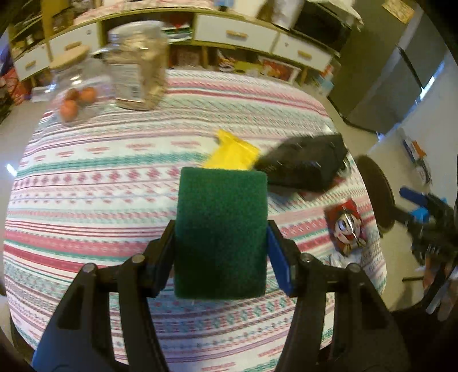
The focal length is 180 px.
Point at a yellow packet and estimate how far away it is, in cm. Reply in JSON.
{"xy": [231, 150], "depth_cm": 24.6}
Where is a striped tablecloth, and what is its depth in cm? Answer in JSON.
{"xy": [85, 183], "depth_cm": 19.1}
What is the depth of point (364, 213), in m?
0.28
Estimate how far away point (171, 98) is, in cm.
29.7
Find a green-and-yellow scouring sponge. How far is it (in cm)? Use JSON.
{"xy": [222, 229], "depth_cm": 10.1}
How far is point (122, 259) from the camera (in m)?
0.16
